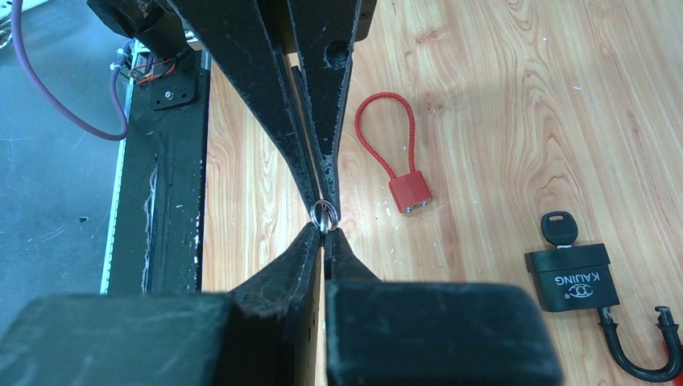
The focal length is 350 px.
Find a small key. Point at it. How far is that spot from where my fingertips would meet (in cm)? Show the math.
Where the fingertips would meet: pixel (324, 233), depth ≈ 14.9 cm
Small key: pixel (558, 223), depth ≈ 28.8 cm
Forward = object depth - fingertip depth = 28.8 - 14.9 = 13.9 cm
Right of the fingertips ≈ 19.1 cm
Down from the fingertips ≈ 0.9 cm
Distance = sqrt(forward^2 + right^2 + down^2) = sqrt(13.9^2 + 19.1^2 + 0.9^2) = 23.6 cm
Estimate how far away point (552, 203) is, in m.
0.310
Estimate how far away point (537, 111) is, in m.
0.337
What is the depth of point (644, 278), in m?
0.277
